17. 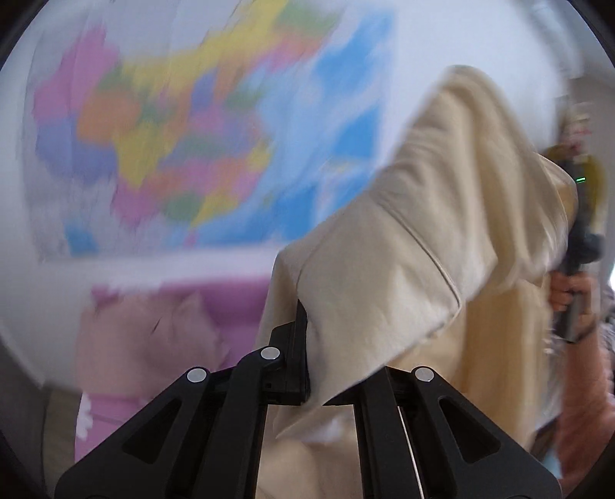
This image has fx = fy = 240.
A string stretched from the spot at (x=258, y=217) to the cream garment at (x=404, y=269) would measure 43.6 centimeters.
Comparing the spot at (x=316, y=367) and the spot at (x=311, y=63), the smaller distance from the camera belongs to the spot at (x=316, y=367).
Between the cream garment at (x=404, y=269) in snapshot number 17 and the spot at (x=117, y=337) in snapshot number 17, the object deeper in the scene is the spot at (x=117, y=337) in snapshot number 17.
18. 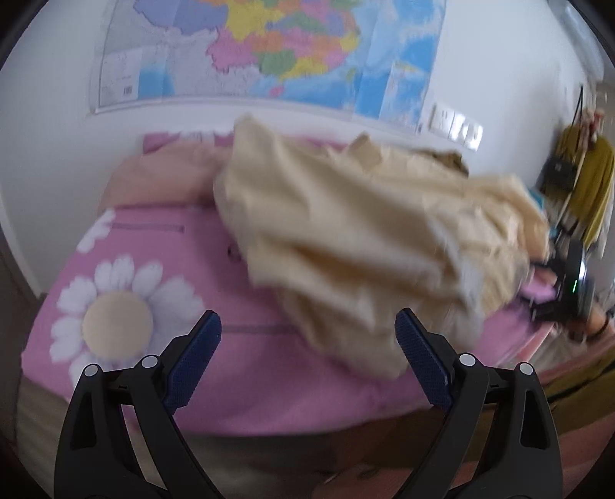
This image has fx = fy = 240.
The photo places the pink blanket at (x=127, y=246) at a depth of 22.7 centimeters.
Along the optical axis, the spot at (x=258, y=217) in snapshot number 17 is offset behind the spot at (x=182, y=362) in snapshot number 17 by 15.6 centimeters.
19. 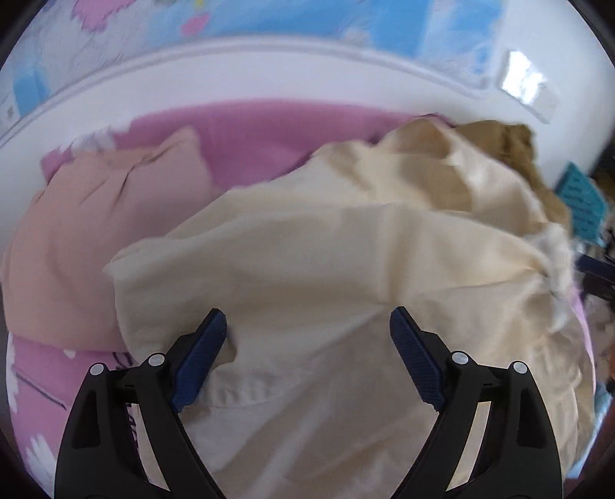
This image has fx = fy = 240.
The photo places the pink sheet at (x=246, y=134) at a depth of 26.2 centimeters.
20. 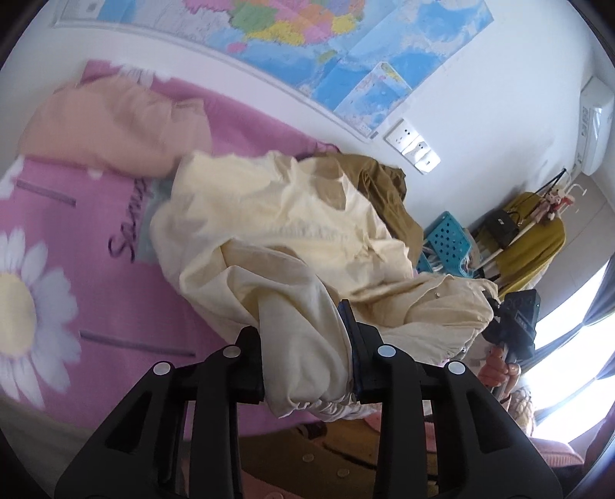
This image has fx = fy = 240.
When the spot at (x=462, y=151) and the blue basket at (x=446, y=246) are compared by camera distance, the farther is the blue basket at (x=446, y=246).
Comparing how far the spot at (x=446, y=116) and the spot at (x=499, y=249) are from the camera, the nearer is the spot at (x=446, y=116).
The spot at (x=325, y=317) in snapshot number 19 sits 12.2 centimeters from the camera.
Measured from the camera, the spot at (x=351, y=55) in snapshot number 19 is 20.9 centimeters away.
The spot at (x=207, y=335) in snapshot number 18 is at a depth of 9.0 centimeters.
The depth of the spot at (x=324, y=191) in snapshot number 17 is 50.6 centimeters.
